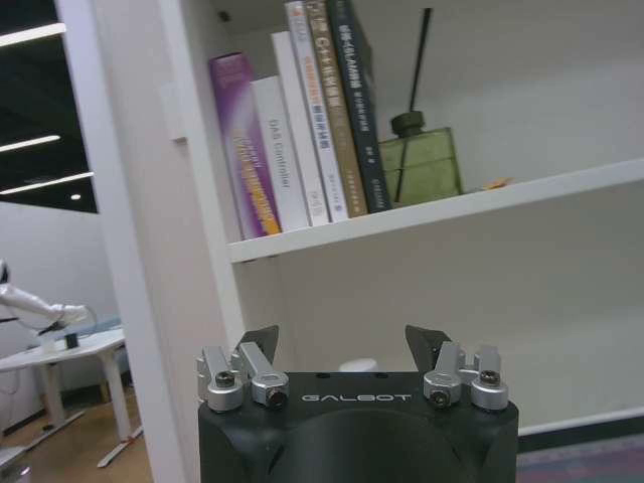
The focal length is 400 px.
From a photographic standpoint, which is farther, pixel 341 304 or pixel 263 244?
pixel 341 304

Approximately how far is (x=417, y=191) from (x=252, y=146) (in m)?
0.197

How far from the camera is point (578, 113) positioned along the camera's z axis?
570 millimetres

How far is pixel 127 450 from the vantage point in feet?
8.344

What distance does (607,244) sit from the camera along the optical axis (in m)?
0.569

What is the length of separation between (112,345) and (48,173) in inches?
128.96

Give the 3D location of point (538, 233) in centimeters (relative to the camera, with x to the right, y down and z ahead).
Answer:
(31.9, -1.8, 57.3)

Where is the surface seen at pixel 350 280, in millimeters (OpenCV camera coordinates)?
(44, 50, 585)

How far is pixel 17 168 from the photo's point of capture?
462.5 centimetres

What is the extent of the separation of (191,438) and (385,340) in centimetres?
33.9

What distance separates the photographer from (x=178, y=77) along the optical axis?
0.361m

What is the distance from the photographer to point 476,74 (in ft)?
1.893

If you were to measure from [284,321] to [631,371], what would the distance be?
1.672 ft

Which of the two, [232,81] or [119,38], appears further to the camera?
[119,38]

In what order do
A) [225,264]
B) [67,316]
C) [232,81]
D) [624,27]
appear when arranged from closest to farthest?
[225,264]
[232,81]
[624,27]
[67,316]

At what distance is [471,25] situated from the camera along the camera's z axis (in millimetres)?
576

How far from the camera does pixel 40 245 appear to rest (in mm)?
3965

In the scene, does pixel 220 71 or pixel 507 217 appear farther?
pixel 507 217

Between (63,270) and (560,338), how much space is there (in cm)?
471.5

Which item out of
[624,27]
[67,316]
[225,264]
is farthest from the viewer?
[67,316]

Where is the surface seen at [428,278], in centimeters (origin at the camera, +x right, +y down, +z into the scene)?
(15.8, 4.7, 58.0)

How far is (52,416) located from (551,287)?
3838 mm

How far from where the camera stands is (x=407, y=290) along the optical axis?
0.582m
